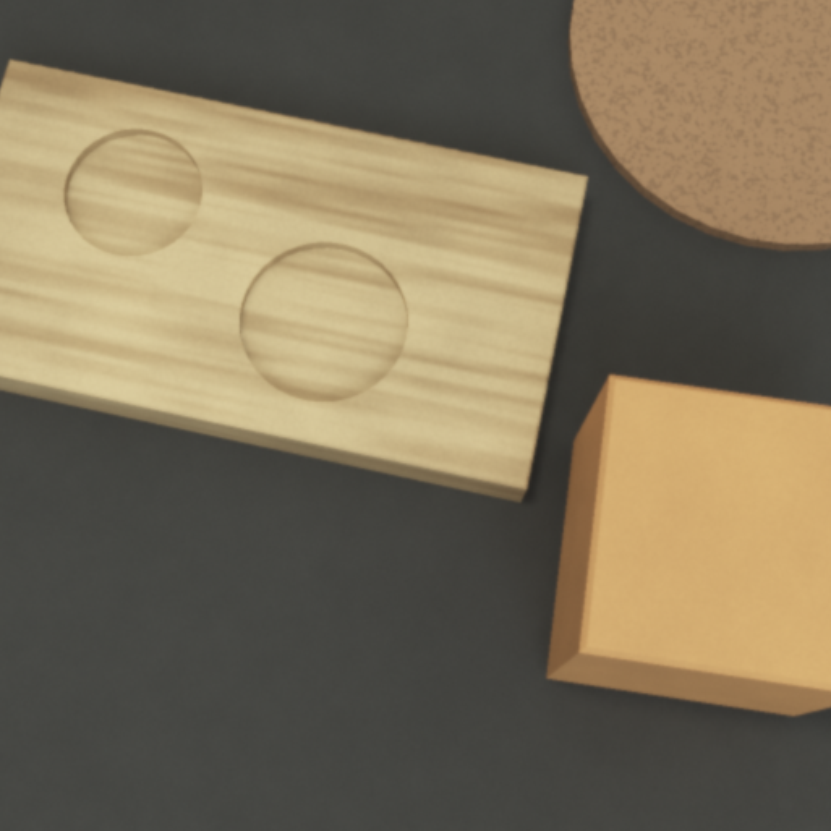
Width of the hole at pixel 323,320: 4 cm
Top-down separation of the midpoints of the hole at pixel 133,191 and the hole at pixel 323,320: 5 cm
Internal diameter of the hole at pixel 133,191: 3 cm
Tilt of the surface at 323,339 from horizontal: 0°
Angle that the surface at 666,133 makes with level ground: 0°
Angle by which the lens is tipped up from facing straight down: 15°
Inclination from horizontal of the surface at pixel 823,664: 0°
